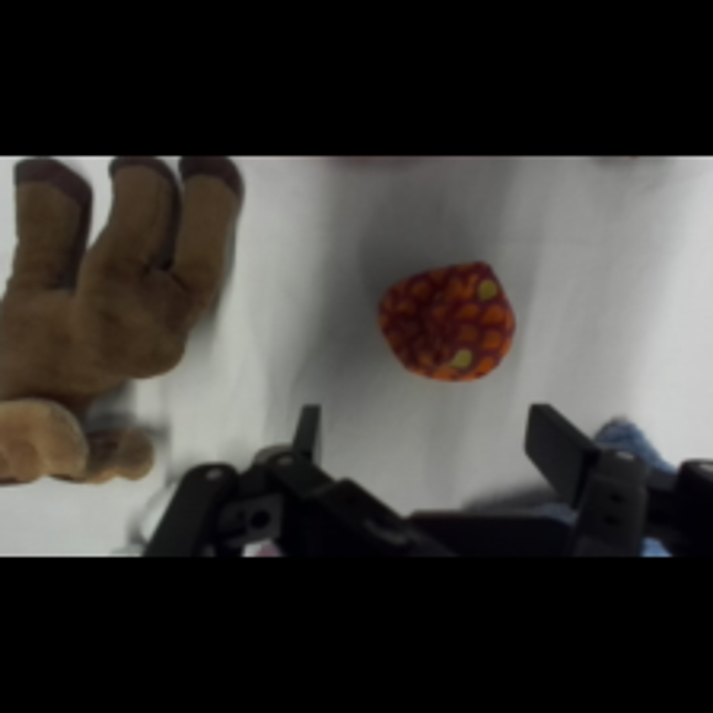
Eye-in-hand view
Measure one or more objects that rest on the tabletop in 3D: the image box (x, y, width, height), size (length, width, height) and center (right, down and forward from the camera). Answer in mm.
- orange patterned bean bag: [379, 264, 137, 118], [66, 62, 52], [50, -20, 225] mm

